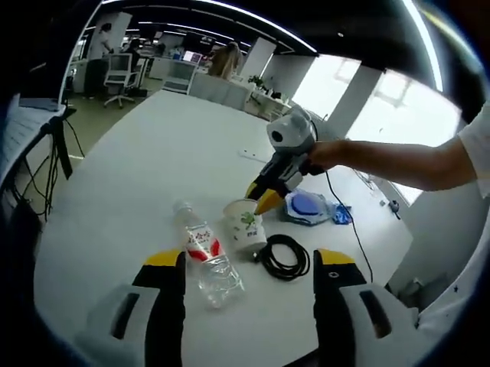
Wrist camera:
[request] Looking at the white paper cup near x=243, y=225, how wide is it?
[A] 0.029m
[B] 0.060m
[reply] B
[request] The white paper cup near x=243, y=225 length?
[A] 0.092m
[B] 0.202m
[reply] A
